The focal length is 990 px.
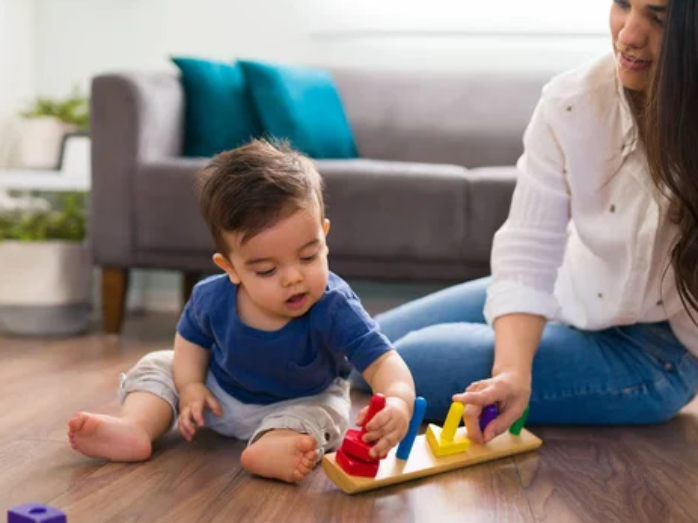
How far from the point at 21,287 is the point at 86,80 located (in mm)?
1050

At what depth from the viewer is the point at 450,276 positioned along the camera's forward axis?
2.45 meters

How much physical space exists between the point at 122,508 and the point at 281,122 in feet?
5.68

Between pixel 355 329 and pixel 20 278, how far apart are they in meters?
1.50

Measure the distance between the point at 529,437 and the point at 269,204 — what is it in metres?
0.50

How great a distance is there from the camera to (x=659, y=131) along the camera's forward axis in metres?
1.17

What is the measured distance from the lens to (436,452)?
4.11 feet

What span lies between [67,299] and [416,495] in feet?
5.32

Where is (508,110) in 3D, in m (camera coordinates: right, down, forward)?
(0.48, -0.45, 2.97)

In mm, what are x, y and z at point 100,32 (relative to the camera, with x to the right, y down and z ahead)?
(-821, -756, 3291)

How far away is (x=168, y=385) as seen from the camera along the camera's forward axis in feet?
4.47

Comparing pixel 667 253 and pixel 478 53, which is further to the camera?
pixel 478 53

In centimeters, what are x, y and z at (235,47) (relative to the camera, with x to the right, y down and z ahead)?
(-37, -70, 326)

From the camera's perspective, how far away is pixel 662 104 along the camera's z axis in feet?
3.79

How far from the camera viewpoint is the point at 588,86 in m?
1.43

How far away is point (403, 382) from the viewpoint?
1215mm

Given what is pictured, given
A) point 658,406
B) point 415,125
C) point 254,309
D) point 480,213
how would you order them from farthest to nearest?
point 415,125 > point 480,213 > point 658,406 > point 254,309

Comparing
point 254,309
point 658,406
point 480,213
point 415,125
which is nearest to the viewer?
point 254,309

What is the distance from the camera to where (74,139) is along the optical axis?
2.97m

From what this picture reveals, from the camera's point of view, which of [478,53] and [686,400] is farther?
[478,53]

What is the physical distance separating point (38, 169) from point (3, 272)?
559mm

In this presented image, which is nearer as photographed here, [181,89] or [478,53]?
[181,89]

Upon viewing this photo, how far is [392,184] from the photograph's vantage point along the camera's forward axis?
7.89 ft
